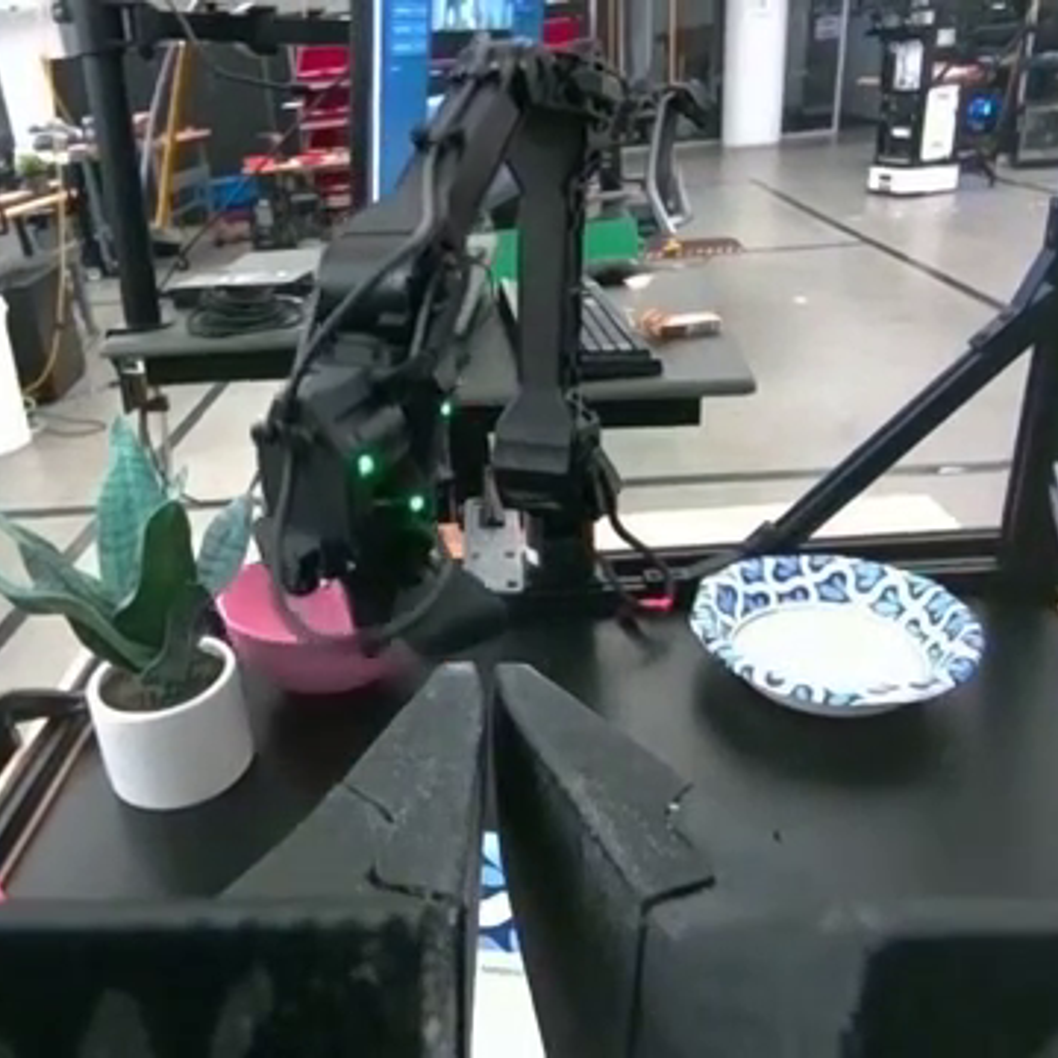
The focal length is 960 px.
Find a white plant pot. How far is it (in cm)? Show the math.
Pixel: (177, 750)
Edge pixels: (101, 747), (246, 709)
Size in the image = √((246 − 101)² + (747 − 709)²) = 150 px
Physical size ≈ 9.4 cm
Distance from the camera = focal length × physical size ÷ size in the image = 960 × 9.4 ÷ 150 = 60.2 cm
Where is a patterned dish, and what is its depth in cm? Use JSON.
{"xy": [833, 630], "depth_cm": 69.5}
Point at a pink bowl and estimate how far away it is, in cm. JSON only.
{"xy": [310, 665], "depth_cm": 67.6}
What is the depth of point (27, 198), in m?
4.95
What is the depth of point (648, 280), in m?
1.51
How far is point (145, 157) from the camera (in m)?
1.16
